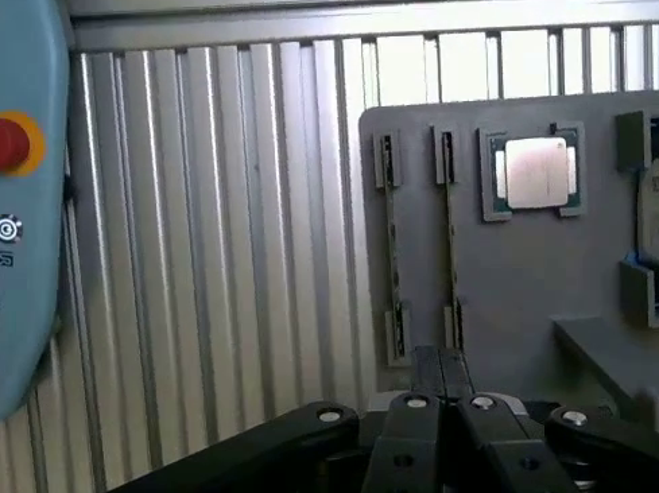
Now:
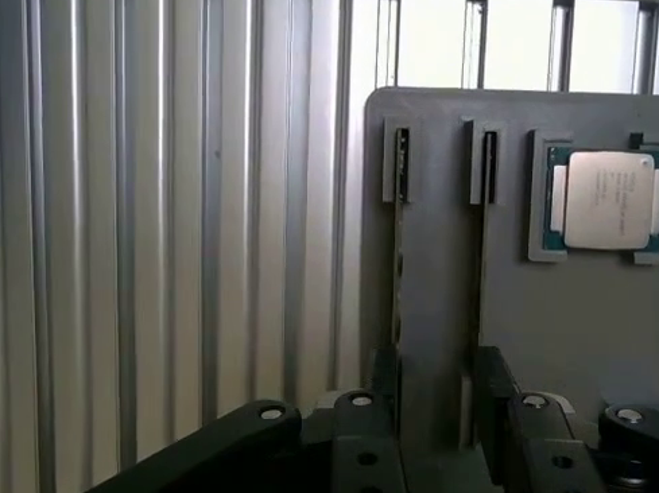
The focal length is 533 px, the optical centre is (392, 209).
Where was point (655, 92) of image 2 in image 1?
[566, 92]
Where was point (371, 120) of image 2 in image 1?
[363, 132]
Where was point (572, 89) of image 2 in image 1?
[505, 96]
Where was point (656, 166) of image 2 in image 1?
[568, 145]
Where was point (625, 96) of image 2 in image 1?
[541, 98]
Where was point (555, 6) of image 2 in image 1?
[489, 37]
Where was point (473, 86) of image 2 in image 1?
[435, 101]
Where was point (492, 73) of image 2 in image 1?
[447, 90]
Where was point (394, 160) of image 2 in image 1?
[381, 158]
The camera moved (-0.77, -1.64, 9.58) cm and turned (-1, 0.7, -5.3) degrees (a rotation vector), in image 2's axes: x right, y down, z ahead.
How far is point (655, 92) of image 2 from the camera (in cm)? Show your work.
In image 1: (566, 92)
Lens distortion: small
Corrected for the turn = (566, 92) rotated by (1, -0.7, 5.3) degrees = (570, 99)
Disparity in x = 570 − 655 = -85 px
Pixels from centre = 570 − 392 = 178 px
Depth = (focal length × move right − pixels from centre × move ahead) ÷ disparity = (533 × (-0.77) − 178 × 9.58) ÷ (-85) = (-410.41 − 1705.24) ÷ (-85) = -2115.65 ÷ (-85) = 24.9 cm
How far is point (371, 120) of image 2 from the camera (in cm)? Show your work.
In image 1: (363, 132)
Lens distortion: small
Corrected for the turn = (363, 132) rotated by (1, -0.7, 5.3) degrees = (364, 120)
Disparity in x = 364 − 371 = -7 px, too small to triangulate
Depth ≈ 23.9 cm
